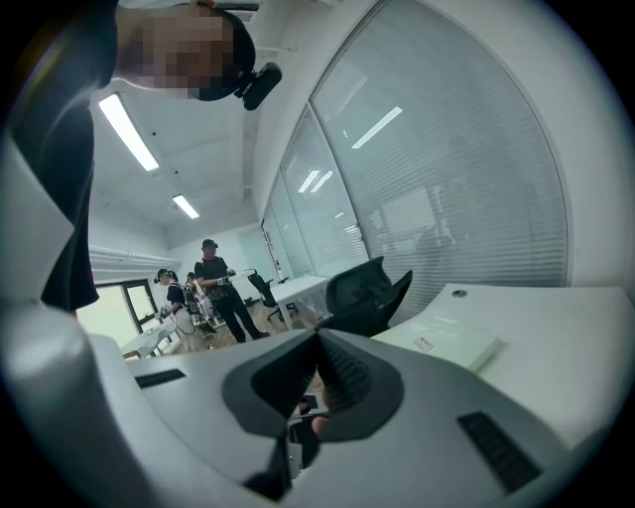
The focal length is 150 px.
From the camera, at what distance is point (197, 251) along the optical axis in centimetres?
360.5

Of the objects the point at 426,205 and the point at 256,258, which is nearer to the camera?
the point at 426,205

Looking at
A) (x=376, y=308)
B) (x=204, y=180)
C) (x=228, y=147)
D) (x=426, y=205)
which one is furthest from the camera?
(x=204, y=180)

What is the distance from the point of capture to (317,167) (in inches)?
47.44

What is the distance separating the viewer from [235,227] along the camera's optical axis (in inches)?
159.15

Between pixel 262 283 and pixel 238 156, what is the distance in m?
2.553

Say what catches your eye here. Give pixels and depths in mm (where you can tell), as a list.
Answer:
- blinded glass wall [446, 180]
- folder [446, 342]: 274 mm

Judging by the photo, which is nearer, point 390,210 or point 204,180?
point 390,210

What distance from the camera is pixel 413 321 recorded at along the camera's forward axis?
40.7 centimetres

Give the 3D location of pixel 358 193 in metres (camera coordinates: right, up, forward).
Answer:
(0.266, 0.410, 0.939)

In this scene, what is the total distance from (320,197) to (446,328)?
1288 millimetres

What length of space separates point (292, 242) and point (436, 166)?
2.119 m

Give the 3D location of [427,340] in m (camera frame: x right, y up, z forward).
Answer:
(0.280, -0.221, 0.306)

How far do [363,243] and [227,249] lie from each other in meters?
4.128

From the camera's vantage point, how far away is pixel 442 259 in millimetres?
607

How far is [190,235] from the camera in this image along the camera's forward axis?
11.589 ft

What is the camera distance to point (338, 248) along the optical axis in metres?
1.335

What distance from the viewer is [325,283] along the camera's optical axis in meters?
1.633
